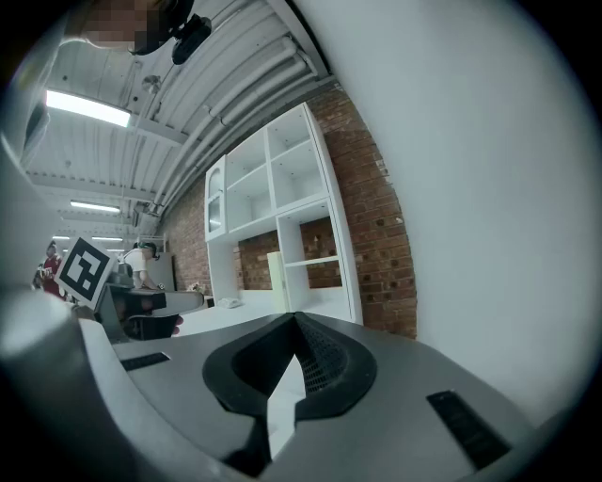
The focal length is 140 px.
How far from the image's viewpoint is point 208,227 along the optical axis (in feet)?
3.07

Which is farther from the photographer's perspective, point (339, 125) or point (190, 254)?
point (190, 254)

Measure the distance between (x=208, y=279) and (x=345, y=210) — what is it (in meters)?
1.61

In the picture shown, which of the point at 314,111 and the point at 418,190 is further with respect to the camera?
the point at 314,111

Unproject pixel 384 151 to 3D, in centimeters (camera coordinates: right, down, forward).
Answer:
(46.0, -49.2, 65.1)

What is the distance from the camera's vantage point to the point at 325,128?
88.5cm

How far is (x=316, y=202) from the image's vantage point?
0.58m

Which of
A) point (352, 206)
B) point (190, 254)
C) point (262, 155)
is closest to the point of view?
point (352, 206)

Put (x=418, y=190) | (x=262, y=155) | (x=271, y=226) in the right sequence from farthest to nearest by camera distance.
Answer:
(x=262, y=155)
(x=271, y=226)
(x=418, y=190)

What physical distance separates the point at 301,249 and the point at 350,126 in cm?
90.9

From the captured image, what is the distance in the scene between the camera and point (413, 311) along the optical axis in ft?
1.98

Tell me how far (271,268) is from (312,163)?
63.7cm

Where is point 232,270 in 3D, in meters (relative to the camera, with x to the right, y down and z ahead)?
(-0.562, 0.255, 1.082)

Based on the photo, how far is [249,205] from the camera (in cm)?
105.5

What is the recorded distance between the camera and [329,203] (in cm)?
55.9

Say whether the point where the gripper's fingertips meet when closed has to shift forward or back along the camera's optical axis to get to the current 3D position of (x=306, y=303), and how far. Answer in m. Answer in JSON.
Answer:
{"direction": "forward", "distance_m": 0.627}

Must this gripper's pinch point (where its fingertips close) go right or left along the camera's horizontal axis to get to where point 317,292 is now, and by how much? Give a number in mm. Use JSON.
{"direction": "right", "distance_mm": 99}

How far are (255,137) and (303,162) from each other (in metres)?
0.40

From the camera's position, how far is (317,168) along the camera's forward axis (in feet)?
2.71

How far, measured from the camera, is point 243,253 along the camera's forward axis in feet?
3.87

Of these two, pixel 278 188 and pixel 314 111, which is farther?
pixel 314 111

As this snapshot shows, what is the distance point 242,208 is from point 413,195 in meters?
1.03

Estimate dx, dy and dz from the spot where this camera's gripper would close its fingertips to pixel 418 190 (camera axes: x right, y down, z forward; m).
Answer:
(0.448, -0.238, 0.327)

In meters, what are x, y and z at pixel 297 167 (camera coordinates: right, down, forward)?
(-0.023, -0.435, 0.800)

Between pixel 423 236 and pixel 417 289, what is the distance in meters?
0.32

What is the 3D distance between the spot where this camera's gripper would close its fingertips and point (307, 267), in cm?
81.2

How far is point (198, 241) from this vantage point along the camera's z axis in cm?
158.7
